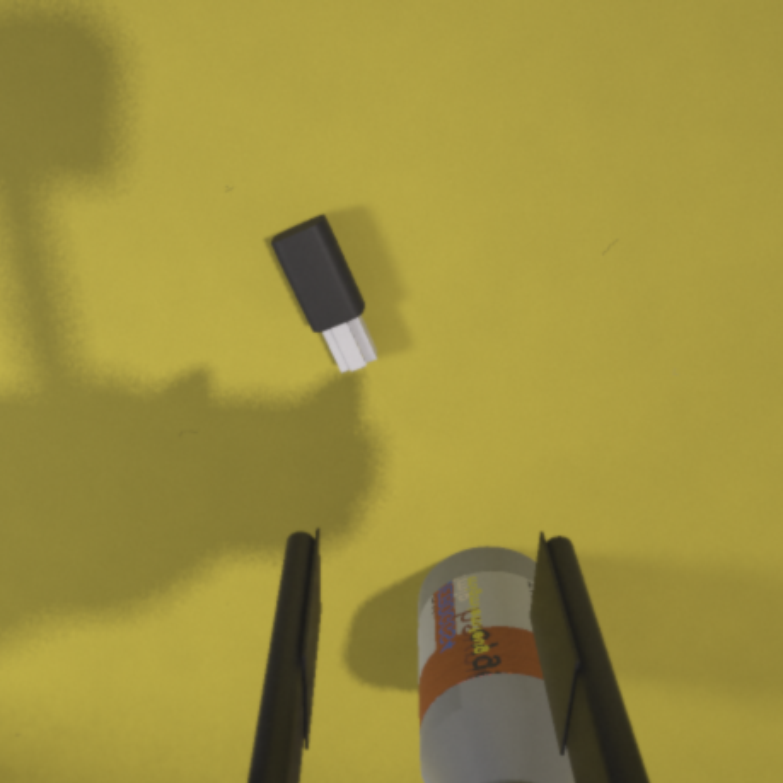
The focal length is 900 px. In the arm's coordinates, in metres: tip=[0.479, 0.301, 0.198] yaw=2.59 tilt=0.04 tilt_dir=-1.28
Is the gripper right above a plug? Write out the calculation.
Plug: at (326, 290)
Spot straight below the gripper: (420, 332)
Offset right in the image ≈ -0.028 m
Offset up in the image ≈ 0.017 m
Image right, in the arm's axes = (cos(yaw), sin(yaw)) = (cos(2.59), sin(2.59)) = (-0.852, 0.524)
Image up, in the arm's axes = (-sin(yaw), cos(yaw)) = (-0.524, -0.852)
Move = offset right · image right + offset up · image up = -0.028 · (-0.852, 0.524) + 0.017 · (-0.524, -0.852) = (0.015, -0.029) m
New position = tip + move = (0.479, 0.301) + (0.015, -0.029) = (0.494, 0.272) m
Distance to move = √(0.015² + (-0.029)²) = 0.033 m
Lined up (within 0.02 m)? 0.033 ≥ 0.02, so no
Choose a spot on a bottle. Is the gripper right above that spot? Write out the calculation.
Bottle: at (493, 729)
Spot straight below the gripper: (420, 332)
Offset right in the image ≈ 0.022 m
Offset up in the image ≈ -0.082 m
Image right, in the arm's axes = (cos(yaw), sin(yaw)) = (cos(2.59), sin(2.59)) = (-0.852, 0.524)
Image up, in the arm's axes = (-sin(yaw), cos(yaw)) = (-0.524, -0.852)
Move = offset right · image right + offset up · image up = 0.022 · (-0.852, 0.524) + (-0.082) · (-0.524, -0.852) = (0.024, 0.081) m
New position = tip + move = (0.479, 0.301) + (0.024, 0.081) = (0.503, 0.382) m
Distance to move = √(0.024² + 0.081²) = 0.084 m
Lined up (within 0.02 m)? 0.084 ≥ 0.02, so no
